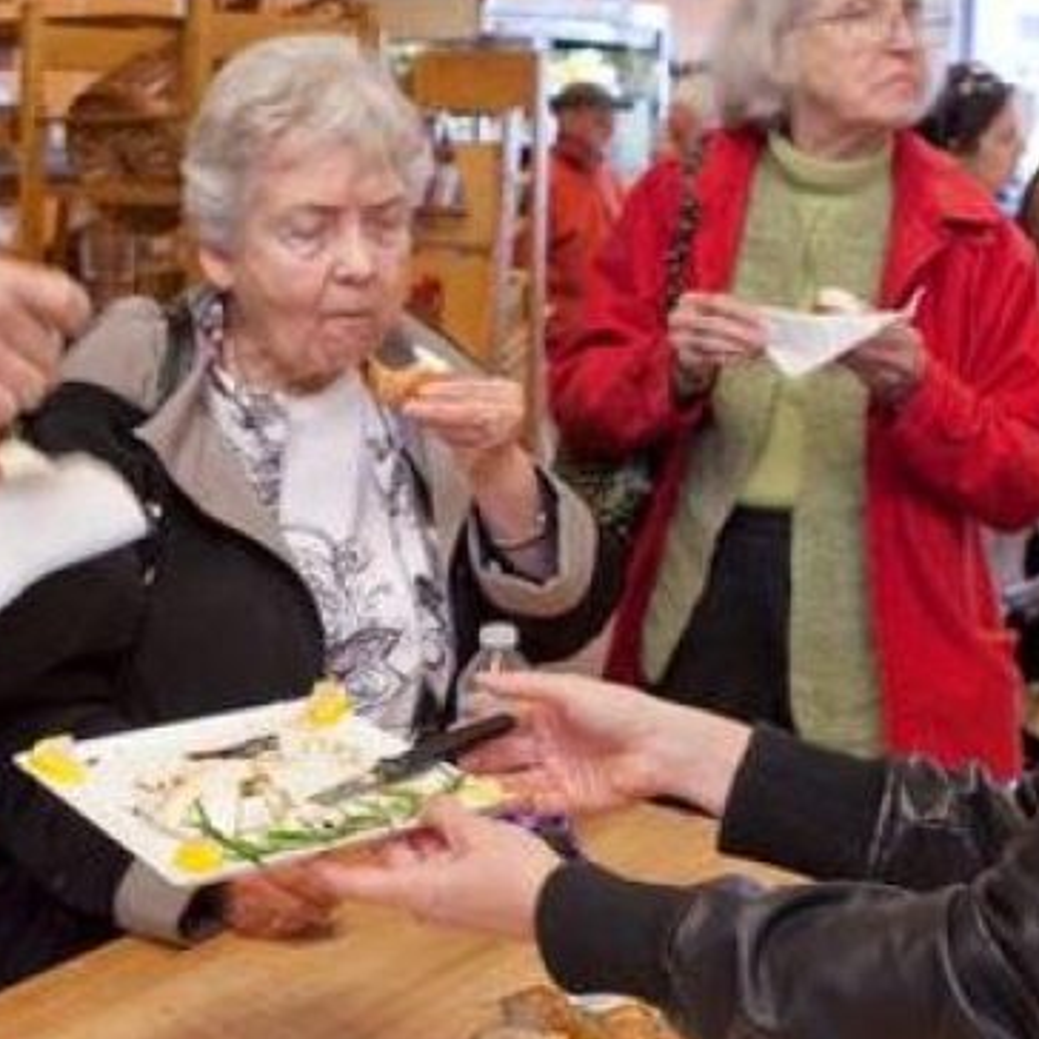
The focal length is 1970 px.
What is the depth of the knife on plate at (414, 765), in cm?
157.9
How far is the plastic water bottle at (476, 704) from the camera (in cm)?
173.7
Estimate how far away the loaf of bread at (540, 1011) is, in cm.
145.0
